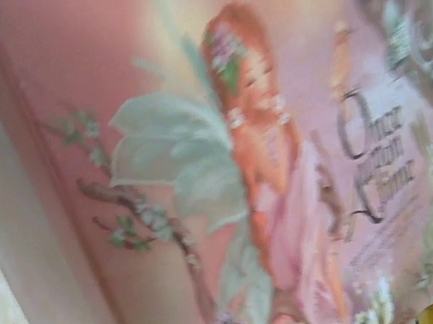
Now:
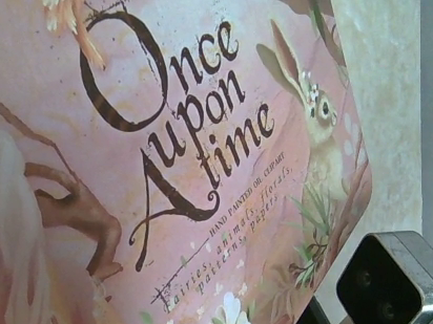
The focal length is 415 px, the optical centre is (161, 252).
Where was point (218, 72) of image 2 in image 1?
[391, 135]
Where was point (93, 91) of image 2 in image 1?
[342, 133]
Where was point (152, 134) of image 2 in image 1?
[360, 164]
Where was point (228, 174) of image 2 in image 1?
[390, 198]
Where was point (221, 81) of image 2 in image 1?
[392, 140]
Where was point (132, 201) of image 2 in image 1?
[349, 199]
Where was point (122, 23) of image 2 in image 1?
[356, 100]
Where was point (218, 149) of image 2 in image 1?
[387, 181]
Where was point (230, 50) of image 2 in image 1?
[399, 123]
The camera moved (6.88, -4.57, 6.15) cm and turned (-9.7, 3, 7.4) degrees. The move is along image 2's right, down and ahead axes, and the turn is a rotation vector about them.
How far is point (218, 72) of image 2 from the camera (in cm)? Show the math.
Match in image 1: (391, 135)
Lens distortion: small
With the camera's turn undone = (391, 135) rotated by (9.7, -3, -7.4) degrees = (356, 30)
Shift in x = 356 - 218 = 138 px
Pixels from centre = 356 - 161 = 195 px
Depth = (focal length * move right - pixels from centre * move ahead) / shift = (415 * 6.88 - 195 * 6.15) / 138 = (2855.2 - 1199.25) / 138 = 1655.95 / 138 = 12.0 cm
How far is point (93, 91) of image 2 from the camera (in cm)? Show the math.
Match in image 1: (342, 133)
Lens distortion: small
With the camera's turn undone = (342, 133) rotated by (9.7, -3, -7.4) degrees = (306, 33)
Shift in x = 306 - 93 = 213 px
Pixels from centre = 306 - 161 = 145 px
Depth = (focal length * move right - pixels from centre * move ahead) / shift = (415 * 6.88 - 145 * 6.15) / 213 = (2855.2 - 891.75) / 213 = 1963.45 / 213 = 9.2 cm
